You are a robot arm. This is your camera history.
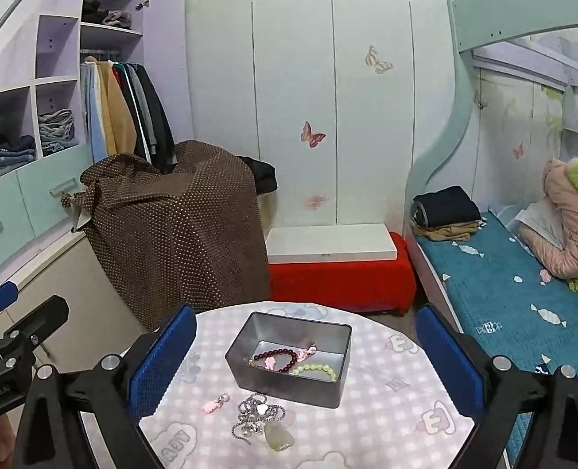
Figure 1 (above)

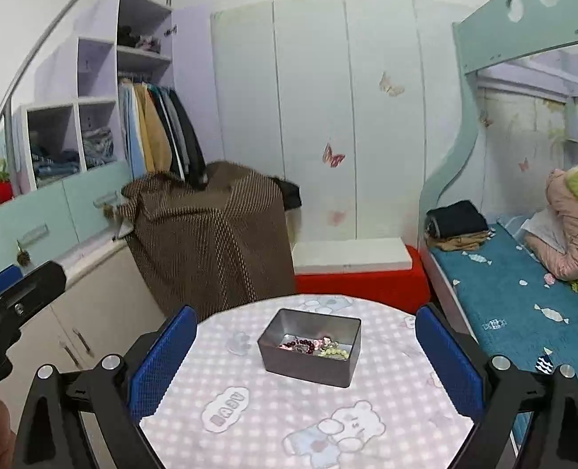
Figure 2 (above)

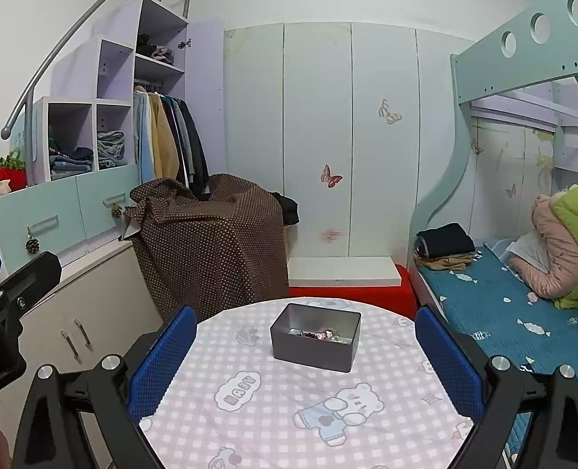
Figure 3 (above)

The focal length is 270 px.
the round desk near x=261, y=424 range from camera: 324 mm
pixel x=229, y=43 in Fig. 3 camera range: 1353 mm
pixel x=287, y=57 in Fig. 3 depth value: 1346 mm
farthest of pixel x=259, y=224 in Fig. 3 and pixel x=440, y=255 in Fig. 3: pixel x=440, y=255 in Fig. 3
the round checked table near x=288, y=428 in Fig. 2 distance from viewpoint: 305 mm
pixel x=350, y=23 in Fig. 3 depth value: 1219 mm
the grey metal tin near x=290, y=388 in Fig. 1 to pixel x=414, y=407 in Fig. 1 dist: 159 mm
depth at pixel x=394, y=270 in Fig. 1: 1166 mm
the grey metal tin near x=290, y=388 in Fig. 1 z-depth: 291 mm
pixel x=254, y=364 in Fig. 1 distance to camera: 365 mm
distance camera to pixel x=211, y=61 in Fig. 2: 1258 mm
